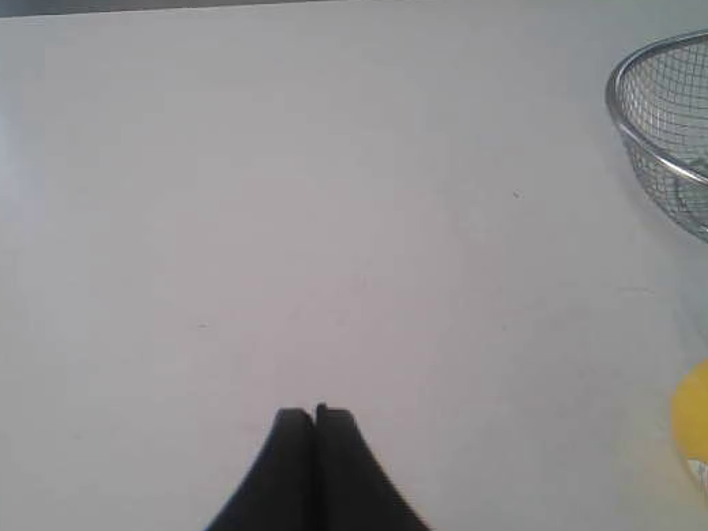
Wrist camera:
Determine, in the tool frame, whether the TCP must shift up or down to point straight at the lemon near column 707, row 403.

Down.

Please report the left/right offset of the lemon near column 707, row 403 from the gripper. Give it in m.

Right 0.139 m.

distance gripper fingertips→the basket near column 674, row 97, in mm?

395 mm.

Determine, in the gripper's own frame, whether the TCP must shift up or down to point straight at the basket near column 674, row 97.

Up.

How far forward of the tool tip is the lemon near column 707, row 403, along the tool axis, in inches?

4.2 in.

